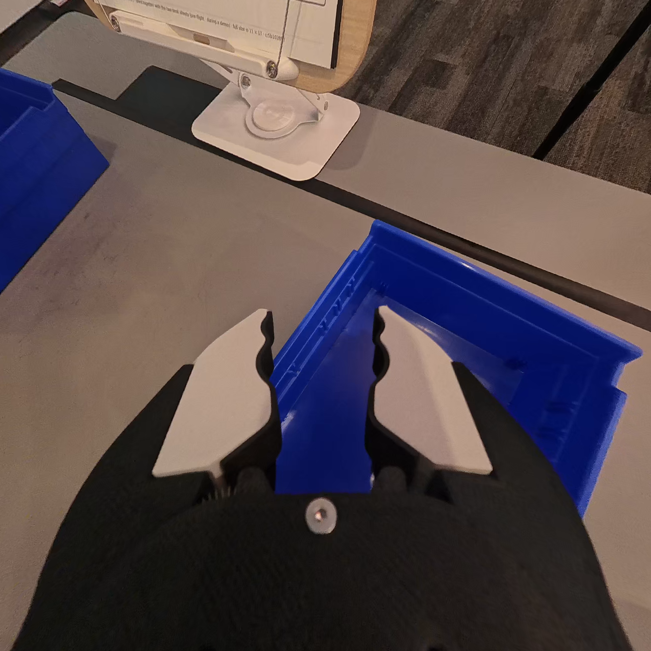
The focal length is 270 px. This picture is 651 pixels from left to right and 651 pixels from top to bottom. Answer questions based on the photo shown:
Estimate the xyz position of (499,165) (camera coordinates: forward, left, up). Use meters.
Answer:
(0.366, -0.233, 0.214)

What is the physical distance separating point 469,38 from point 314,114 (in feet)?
6.175

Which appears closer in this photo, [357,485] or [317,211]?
[357,485]

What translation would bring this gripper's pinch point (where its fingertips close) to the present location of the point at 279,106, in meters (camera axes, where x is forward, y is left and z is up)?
(0.266, 0.068, 0.323)

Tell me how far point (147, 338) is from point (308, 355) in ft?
0.695

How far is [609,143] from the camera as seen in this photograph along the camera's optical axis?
123.1 cm

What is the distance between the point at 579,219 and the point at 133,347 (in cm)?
56.2

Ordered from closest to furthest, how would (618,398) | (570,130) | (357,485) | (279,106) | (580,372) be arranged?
(618,398)
(580,372)
(357,485)
(279,106)
(570,130)

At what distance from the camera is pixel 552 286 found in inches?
12.27

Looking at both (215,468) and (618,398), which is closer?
(215,468)

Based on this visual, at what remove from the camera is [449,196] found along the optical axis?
0.357m

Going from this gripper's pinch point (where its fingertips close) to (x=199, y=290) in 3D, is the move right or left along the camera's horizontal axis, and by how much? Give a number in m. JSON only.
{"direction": "left", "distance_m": 0.157}

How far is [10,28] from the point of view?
6.045 feet

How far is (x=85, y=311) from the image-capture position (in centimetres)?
34.4

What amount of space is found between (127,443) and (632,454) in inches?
15.74

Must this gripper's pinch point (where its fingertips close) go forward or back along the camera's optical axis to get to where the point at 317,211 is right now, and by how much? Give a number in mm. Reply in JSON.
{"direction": "forward", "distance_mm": 220}

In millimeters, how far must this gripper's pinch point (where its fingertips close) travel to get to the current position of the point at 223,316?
221

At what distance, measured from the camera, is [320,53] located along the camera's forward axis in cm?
23.2

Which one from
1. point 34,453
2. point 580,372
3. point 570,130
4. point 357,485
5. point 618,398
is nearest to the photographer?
point 618,398

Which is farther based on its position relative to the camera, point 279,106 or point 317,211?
point 279,106

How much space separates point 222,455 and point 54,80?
776mm

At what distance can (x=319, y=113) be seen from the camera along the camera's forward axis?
0.393 meters

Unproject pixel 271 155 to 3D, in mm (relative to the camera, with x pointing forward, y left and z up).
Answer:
(394, 77, 245)

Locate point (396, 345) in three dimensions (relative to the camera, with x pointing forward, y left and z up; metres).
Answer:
(0.101, -0.026, -0.007)

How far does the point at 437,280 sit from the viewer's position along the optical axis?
24.8 centimetres

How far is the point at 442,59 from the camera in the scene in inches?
58.35

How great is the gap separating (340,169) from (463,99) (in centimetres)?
152.1
